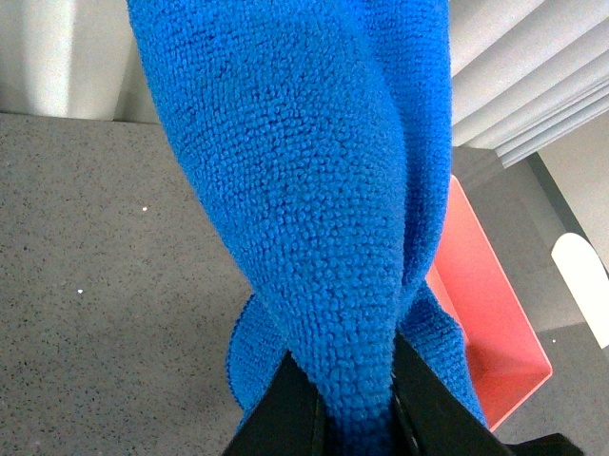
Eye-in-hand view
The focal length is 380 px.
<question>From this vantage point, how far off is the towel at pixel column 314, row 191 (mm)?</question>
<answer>Around 75 mm.</answer>
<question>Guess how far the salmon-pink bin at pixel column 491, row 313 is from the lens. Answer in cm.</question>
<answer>Around 56 cm.</answer>
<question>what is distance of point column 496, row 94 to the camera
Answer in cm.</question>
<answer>Around 68 cm.</answer>
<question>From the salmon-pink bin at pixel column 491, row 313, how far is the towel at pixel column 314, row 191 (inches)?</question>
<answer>Around 23 in.</answer>
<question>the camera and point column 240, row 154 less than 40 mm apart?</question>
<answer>No.</answer>
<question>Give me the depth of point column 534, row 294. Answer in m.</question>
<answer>Around 0.80 m.</answer>
